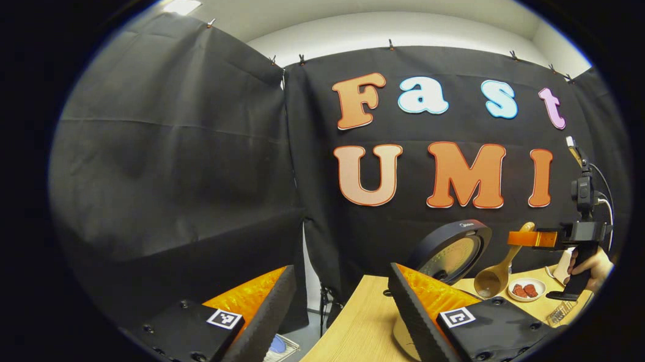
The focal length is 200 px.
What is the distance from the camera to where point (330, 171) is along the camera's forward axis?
98.0 cm

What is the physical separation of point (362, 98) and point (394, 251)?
0.849 m

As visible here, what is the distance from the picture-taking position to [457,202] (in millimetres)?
672

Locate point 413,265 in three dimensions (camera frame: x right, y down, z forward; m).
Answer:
(0.177, 0.189, 0.322)

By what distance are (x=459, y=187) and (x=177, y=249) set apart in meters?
1.021

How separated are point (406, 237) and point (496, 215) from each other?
17.54 inches

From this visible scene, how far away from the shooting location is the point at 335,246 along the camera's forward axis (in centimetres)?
105.8

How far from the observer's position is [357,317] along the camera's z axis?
510 mm

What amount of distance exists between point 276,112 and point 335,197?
0.589 meters

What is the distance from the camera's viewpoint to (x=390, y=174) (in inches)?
31.85

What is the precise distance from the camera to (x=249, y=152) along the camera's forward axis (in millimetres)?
737

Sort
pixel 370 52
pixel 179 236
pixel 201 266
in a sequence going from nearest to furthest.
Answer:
pixel 179 236
pixel 201 266
pixel 370 52

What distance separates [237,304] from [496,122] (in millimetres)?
1017

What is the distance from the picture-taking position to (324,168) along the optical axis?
0.999 metres

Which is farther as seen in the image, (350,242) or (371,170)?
(350,242)

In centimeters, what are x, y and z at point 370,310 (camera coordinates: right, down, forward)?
(16.2, 53.2, 54.5)

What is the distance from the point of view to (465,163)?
64.7cm

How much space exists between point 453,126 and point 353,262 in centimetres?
93.8

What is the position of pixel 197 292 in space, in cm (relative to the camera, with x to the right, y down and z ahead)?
(-39.6, 38.1, 41.7)

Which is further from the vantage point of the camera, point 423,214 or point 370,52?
point 370,52

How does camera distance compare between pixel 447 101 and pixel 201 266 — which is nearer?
pixel 201 266

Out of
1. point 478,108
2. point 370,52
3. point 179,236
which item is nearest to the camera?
point 179,236

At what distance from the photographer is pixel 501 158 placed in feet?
1.849
